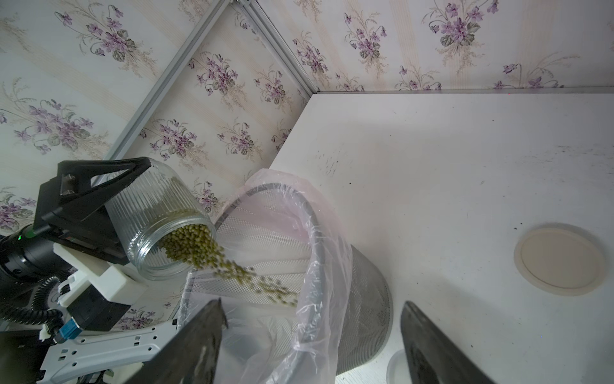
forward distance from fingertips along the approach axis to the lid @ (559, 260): 16.2 centimeters
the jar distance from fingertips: 20.8 centimeters
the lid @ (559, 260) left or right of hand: right
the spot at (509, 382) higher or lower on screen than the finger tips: lower
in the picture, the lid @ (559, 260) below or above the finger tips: above
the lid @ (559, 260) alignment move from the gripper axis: right: 34.0 centimeters, down: 12.3 centimeters
